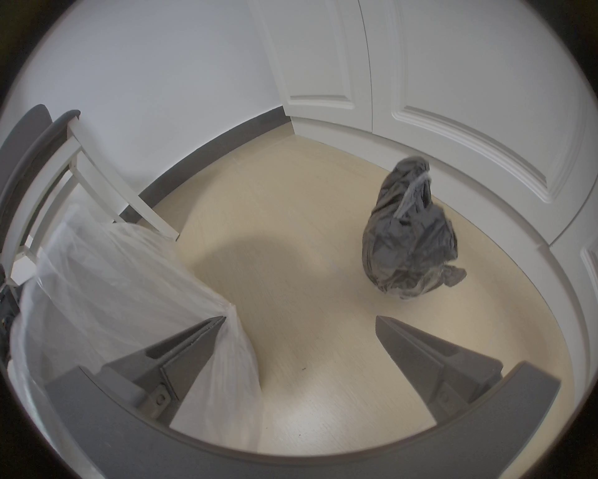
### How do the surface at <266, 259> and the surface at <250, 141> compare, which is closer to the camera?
It's the surface at <266, 259>.

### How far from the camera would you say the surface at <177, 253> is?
About 362 millimeters from the camera.

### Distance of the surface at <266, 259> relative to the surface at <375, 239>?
About 211 millimeters apart.

